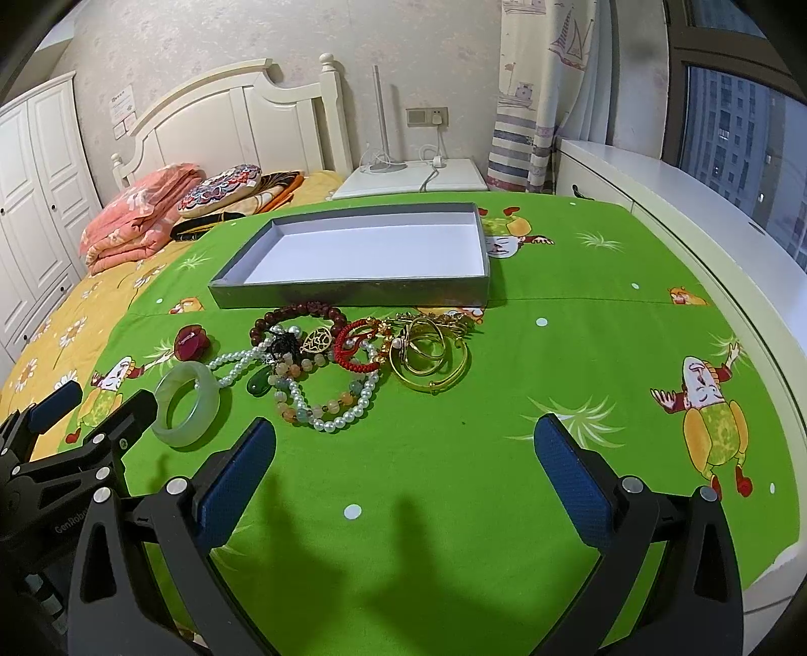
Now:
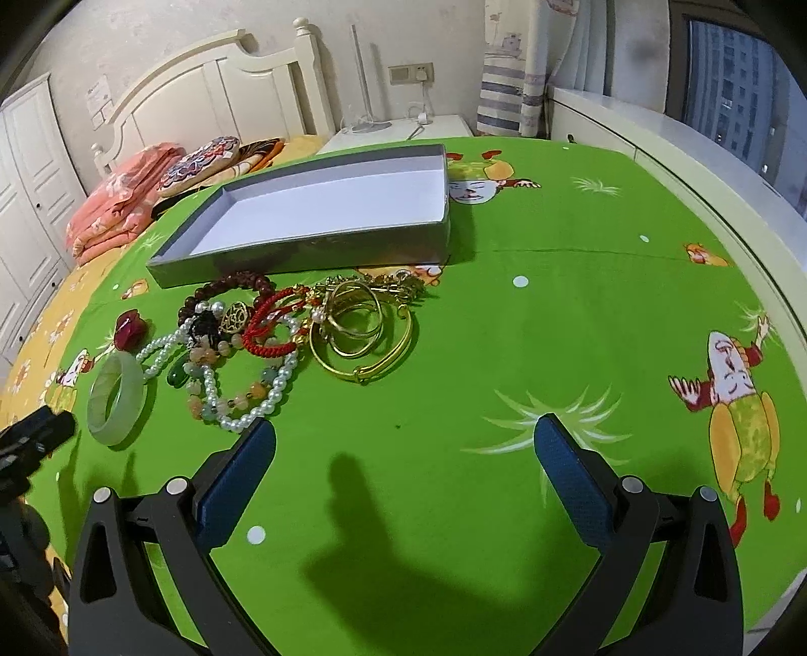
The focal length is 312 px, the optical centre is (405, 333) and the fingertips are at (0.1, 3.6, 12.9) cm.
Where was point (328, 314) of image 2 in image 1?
[409, 342]
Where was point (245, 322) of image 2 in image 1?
[330, 345]
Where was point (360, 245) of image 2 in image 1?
[418, 289]
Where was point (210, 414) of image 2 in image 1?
[305, 417]
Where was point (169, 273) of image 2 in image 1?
[232, 295]
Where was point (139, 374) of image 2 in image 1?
[214, 383]
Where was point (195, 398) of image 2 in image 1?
[284, 405]
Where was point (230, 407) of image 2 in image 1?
[323, 411]
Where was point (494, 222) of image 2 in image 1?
[518, 274]
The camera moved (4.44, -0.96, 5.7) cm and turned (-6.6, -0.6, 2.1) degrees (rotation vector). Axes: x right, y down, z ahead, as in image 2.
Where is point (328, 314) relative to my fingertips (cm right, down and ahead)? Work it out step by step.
Match in image 1: (409, 342)
Lens distortion: small
Without the rotation = (409, 342) rotated by (6.6, 0.6, -2.1) degrees = (412, 306)
Shift in x = 412 − 328 = 84 px
Pixels from centre = 412 − 405 = 7 px
Depth = (focal length × move right − pixels from centre × move ahead) ÷ shift = (312 × 4.44 − 7 × 5.7) ÷ 84 = (1385.28 − 39.9) ÷ 84 = 1345.38 ÷ 84 = 16.0 cm
Right of the camera = (x − centre x) × depth ÷ focal length = (328 − 405) × 16.0 ÷ 312 = -3.9 cm
Down from the camera = (y − centre y) × depth ÷ focal length = (314 − 333) × 16.0 ÷ 312 = -1.0 cm
Offset = (right, down, depth) − fingertips = (-3.9, -1.0, 16.0) − (0.1, 3.6, 12.9) = (-4.0, -4.6, 3.1) cm
Would closing now pinch that exact spot? no
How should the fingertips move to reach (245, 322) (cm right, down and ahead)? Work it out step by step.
Match in image 1: (330, 345)
Lens distortion: too large to triangulate
Depth by eye ≈ 17.8 cm
Right of the camera ≈ -10.1 cm
Down from the camera ≈ -0.7 cm
Offset = (right, down, depth) − fingertips = (-10.1, -0.7, 17.8) − (0.1, 3.6, 12.9) = (-10.2, -4.3, 4.9) cm
Would closing now pinch that exact spot? no
